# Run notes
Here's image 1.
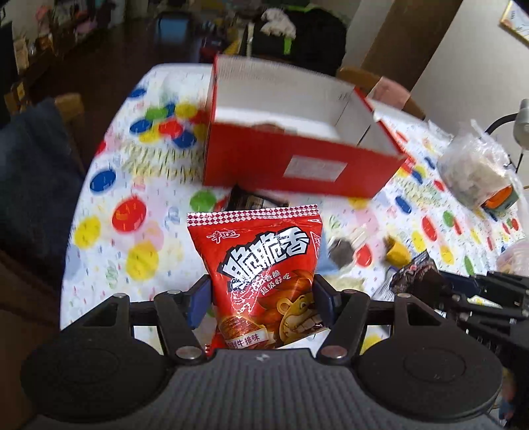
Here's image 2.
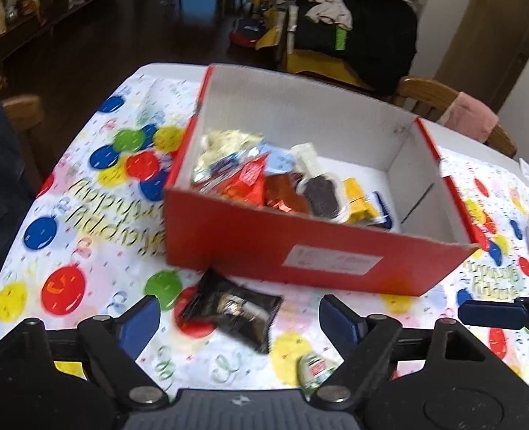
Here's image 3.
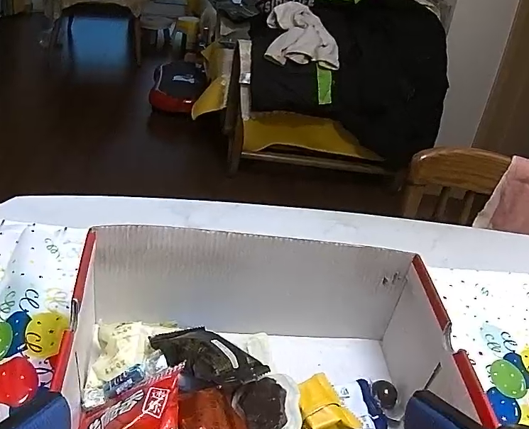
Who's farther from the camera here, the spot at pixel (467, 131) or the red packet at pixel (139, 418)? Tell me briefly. My answer is the spot at pixel (467, 131).
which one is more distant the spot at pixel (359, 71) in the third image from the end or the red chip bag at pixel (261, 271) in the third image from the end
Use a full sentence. The spot at pixel (359, 71) in the third image from the end is the more distant one.
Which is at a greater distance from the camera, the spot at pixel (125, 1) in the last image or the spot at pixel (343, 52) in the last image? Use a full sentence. The spot at pixel (125, 1) in the last image is more distant.
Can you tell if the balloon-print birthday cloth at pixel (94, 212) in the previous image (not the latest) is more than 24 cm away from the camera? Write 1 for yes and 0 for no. 1
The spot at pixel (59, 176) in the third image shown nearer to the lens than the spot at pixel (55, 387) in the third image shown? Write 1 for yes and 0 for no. 0
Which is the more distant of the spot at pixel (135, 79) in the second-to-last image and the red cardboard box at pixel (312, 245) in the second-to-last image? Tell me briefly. Farther: the spot at pixel (135, 79) in the second-to-last image
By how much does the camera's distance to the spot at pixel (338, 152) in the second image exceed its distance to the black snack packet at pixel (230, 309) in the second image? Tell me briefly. Approximately 18.7 cm.
